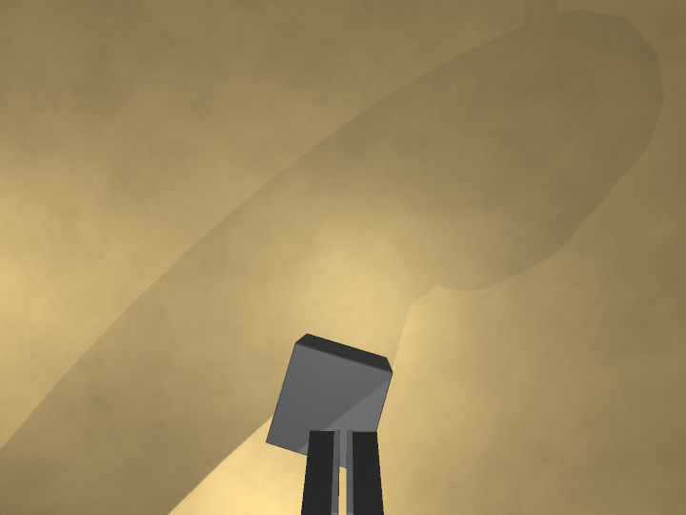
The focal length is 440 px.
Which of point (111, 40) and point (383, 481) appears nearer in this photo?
point (383, 481)

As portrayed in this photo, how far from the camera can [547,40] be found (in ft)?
0.908

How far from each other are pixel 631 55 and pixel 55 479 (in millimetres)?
443

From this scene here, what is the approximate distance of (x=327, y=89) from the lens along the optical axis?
0.279 meters

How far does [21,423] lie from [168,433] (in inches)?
3.64

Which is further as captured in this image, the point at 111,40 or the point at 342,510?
the point at 111,40

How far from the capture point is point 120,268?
275 mm

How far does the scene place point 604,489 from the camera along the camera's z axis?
25.4cm

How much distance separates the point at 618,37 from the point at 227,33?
0.821 ft

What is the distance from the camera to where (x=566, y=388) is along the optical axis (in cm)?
25.9

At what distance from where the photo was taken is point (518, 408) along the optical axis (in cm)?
26.0

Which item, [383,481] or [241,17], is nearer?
[383,481]

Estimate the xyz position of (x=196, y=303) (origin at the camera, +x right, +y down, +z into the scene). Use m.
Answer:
(-0.091, 0.029, 0.271)

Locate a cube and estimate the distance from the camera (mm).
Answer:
(329,394), 214 mm

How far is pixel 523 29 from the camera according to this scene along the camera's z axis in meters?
0.278

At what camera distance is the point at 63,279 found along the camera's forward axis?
0.905 ft

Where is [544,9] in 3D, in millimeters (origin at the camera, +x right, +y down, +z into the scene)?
(129, -159, 278)

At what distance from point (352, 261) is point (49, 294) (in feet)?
0.632
